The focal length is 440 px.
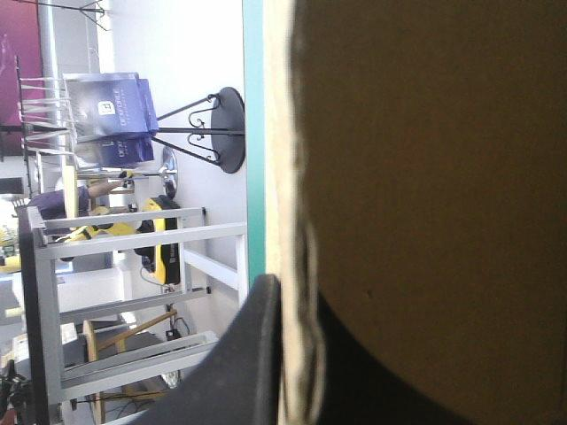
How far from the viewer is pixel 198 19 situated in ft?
7.342

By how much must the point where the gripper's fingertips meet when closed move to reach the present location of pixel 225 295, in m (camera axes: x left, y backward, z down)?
(0.279, -2.113, 0.502)

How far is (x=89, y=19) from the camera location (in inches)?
155.29

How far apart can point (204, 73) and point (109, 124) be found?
676mm

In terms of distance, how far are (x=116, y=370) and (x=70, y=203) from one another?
1.261m

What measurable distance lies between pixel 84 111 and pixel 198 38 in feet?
2.667

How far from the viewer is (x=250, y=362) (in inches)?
2.97

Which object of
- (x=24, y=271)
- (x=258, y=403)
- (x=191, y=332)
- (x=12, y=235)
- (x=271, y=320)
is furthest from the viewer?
(x=191, y=332)

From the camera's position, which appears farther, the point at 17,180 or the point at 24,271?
the point at 17,180

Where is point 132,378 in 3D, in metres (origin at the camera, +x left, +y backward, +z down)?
(0.534, -1.603, 0.683)

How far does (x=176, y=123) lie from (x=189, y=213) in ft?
1.730

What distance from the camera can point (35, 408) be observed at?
1.420m

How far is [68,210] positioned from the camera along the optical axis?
8.463ft

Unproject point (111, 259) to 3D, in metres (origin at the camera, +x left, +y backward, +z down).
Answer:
(1.449, -3.785, 0.596)

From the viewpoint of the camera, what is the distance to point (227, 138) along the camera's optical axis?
2043 mm

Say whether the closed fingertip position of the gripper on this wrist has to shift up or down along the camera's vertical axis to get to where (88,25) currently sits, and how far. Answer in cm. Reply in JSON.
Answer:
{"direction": "up", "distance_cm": 150.9}

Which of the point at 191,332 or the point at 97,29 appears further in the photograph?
the point at 97,29

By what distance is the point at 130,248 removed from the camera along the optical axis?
155.6 cm

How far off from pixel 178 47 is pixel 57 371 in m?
1.764

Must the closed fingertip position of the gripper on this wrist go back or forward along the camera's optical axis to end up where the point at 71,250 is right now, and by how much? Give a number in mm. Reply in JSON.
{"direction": "forward", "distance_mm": 1338}

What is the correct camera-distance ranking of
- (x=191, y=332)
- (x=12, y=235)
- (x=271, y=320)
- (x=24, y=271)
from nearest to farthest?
(x=271, y=320), (x=24, y=271), (x=12, y=235), (x=191, y=332)

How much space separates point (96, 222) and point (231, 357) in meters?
2.256

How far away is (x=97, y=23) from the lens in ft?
12.943

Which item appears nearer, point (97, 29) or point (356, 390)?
point (356, 390)

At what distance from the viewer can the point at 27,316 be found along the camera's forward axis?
1.393m

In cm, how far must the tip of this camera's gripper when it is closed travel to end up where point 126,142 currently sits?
180.8

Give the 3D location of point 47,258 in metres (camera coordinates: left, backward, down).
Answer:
(0.754, -1.435, 0.222)
